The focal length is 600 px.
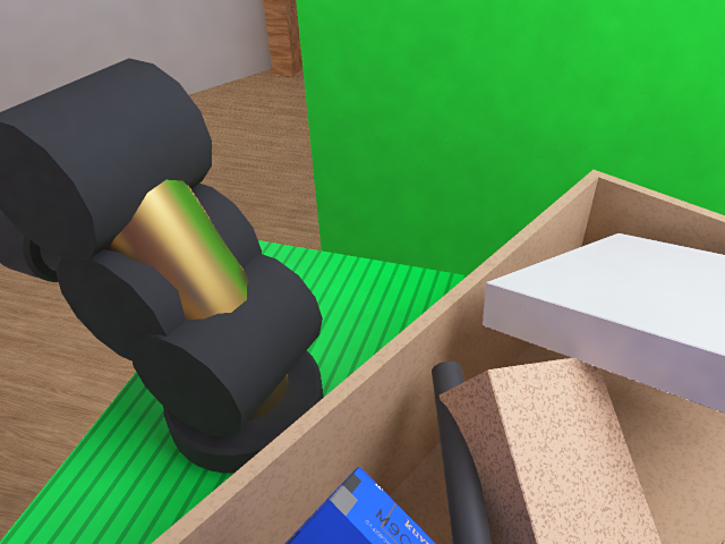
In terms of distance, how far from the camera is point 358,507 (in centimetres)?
24.8

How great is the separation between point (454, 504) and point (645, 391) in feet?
1.052

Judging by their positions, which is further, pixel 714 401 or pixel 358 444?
pixel 358 444

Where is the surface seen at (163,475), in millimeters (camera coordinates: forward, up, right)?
(532, -176, -172)

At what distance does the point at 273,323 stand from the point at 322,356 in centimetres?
15.1

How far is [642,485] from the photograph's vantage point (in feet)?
1.626

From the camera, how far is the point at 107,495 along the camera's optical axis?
0.520m

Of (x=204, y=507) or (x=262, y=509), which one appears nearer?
(x=204, y=507)

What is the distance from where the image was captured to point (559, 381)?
0.362m

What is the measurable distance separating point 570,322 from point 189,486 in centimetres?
35.1

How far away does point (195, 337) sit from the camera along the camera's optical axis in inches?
17.91

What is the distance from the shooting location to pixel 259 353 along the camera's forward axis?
0.477 m

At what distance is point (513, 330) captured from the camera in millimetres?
406

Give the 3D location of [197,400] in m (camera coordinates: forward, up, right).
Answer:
(0.486, -0.102, -0.130)

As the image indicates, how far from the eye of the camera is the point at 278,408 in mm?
539

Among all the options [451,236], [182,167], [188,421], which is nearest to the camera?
[182,167]

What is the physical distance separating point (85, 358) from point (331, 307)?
1326 millimetres

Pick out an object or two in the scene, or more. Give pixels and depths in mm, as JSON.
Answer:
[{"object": "box", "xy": [687, 323], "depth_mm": 348}]
